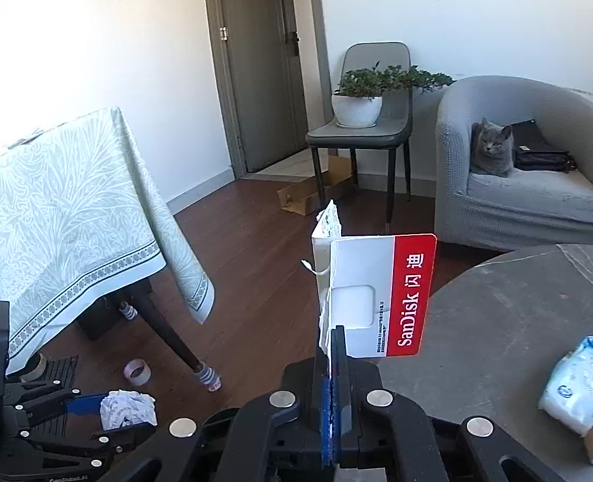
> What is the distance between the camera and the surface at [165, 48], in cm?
163.1 cm
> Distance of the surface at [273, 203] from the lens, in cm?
182.8 cm
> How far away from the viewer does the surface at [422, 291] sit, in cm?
13.0 cm
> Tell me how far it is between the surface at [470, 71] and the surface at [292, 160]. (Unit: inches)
63.4 in
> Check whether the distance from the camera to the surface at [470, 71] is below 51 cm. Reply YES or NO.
NO
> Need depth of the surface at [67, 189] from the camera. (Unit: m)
0.390 m
